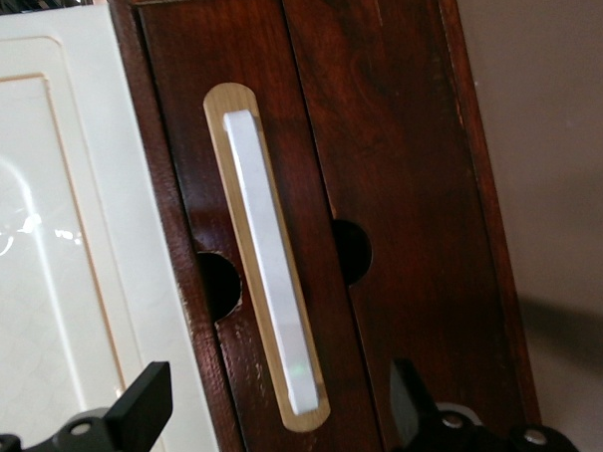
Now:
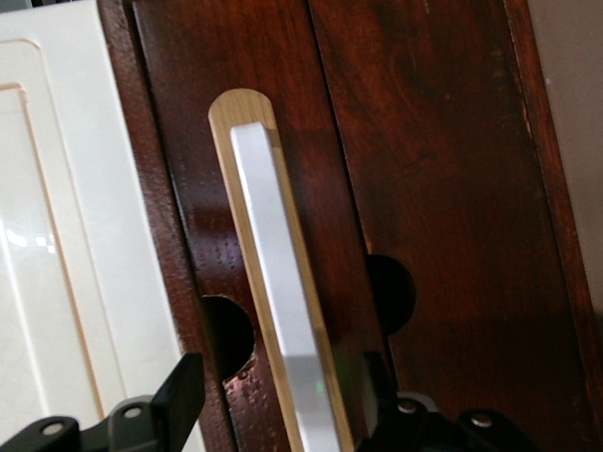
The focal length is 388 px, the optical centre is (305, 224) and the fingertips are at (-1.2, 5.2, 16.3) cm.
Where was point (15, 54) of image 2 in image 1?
[39, 48]
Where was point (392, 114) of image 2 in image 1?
[352, 107]
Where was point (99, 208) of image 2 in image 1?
[111, 179]
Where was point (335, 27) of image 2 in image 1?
[307, 35]
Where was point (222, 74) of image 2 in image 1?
[215, 70]
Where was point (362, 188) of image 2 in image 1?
[328, 166]
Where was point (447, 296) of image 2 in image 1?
[396, 253]
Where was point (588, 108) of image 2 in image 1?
[503, 105]
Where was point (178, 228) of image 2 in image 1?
[178, 196]
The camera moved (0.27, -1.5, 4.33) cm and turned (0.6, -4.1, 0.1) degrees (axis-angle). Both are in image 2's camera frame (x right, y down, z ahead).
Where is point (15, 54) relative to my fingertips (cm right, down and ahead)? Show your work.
In image 1: (39, 48)
Lens distortion: small
Corrected for the turn = (39, 48) rotated by (-0.6, 4.1, -0.1) degrees = (79, 61)
Parallax in x = 79 − 15 = 64 px
Pixels from centre = 79 − 305 = -226 px
Depth = (focal length × move right − pixels from centre × move ahead) / parallax = (388 × 0.27 − (-226) × 4.33) / 64 = (104.76 − (-978.58)) / 64 = 1083.34 / 64 = 16.9 cm
Right of the camera ≈ -12.8 cm
Down from the camera ≈ -7.5 cm
From the fingertips = (right, down, depth) − fingertips = (-12.8, -7.5, 16.9) − (-1.2, 5.2, 16.3) = (-11.6, -12.7, 0.6) cm
Is that point where the fingertips would close? no
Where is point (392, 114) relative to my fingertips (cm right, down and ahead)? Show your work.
In image 1: (352, 107)
Lens distortion: small
Corrected for the turn = (352, 107) rotated by (-0.6, 4.1, -0.1) degrees = (380, 110)
Parallax in x = 380 − 392 = -12 px
Pixels from centre = 380 − 305 = 75 px
Depth = (focal length × move right − pixels from centre × move ahead) / parallax = (388 × 0.27 − 75 × 4.33) / (-12) = (104.76 − 324.75) / (-12) = -219.99 / (-12) = 18.3 cm
Right of the camera = (x − centre x) × depth / focal length = (392 − 305) × 18.3 / 388 = 4.1 cm
Down from the camera = (y − centre y) × depth / focal length = (114 − 224) × 18.3 / 388 = -5.2 cm
From the fingertips = (right, down, depth) − fingertips = (4.1, -5.2, 18.3) − (-1.2, 5.2, 16.3) = (5.3, -10.4, 2.0) cm
Is that point where the fingertips would close? no
